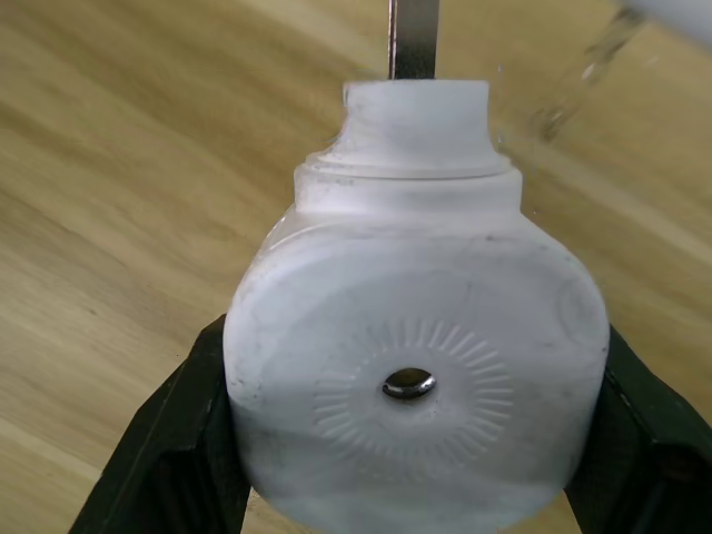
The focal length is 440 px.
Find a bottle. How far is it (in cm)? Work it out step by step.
Location: (416, 338)
Opposite edges: (230, 307), (604, 307)
Size in pixels = 604 − 230 = 374 px
Actual size ≈ 5.6 cm
Distance = focal length × actual size / size in pixels = 440 × 5.6 / 374 = 6.6 cm
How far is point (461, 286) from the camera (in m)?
0.06
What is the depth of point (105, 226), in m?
0.13
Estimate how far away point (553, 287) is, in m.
0.06
